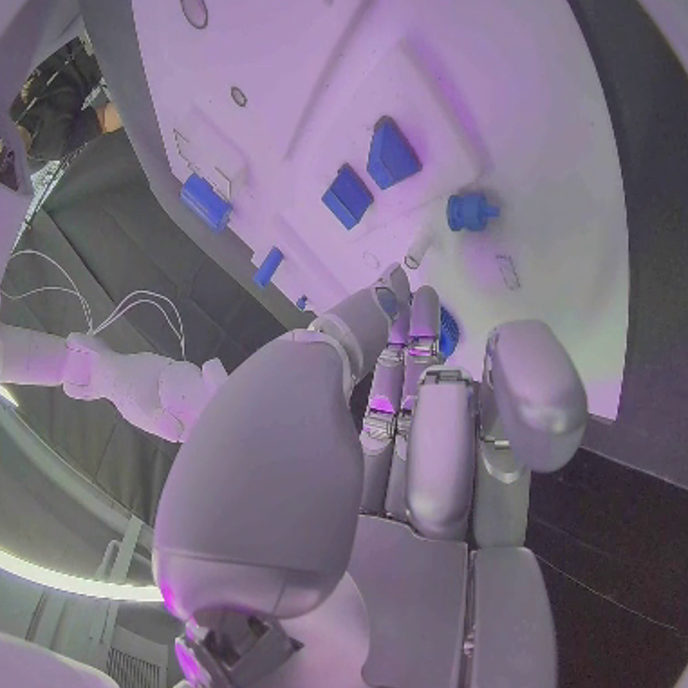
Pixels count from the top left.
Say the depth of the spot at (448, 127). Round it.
0.07 m
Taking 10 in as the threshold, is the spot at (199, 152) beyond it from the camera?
no
